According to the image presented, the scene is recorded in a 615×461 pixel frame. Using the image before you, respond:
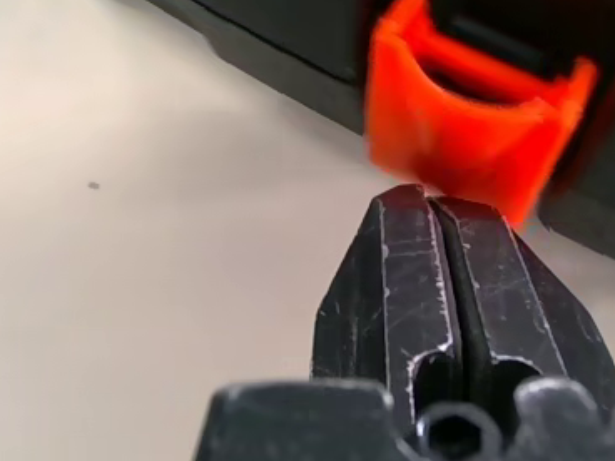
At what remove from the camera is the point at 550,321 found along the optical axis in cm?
6.6

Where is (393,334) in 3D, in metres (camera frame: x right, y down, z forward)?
(0.008, 0.010, 0.063)

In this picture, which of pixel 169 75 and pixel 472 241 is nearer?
pixel 472 241

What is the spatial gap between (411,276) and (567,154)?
4.2 centimetres

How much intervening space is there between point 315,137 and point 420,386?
9.0 cm

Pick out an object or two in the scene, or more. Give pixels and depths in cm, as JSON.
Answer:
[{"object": "orange latch", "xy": [477, 121], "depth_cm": 8.3}]

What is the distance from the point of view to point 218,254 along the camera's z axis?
13.6 cm

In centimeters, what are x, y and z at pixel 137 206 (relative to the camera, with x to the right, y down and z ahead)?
(-3.4, -0.5, 14.1)

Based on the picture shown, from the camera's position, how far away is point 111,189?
14.3cm

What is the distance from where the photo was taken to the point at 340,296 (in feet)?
0.238

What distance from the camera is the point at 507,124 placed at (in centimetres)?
8.1

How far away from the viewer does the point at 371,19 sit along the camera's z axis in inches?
3.75

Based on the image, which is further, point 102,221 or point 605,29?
point 102,221

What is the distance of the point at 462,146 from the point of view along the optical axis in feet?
0.290

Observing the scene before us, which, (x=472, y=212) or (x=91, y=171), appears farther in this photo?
(x=91, y=171)

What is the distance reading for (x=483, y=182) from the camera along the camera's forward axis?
9.3 centimetres

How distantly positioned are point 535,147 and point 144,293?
0.082m

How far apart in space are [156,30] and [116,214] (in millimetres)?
47
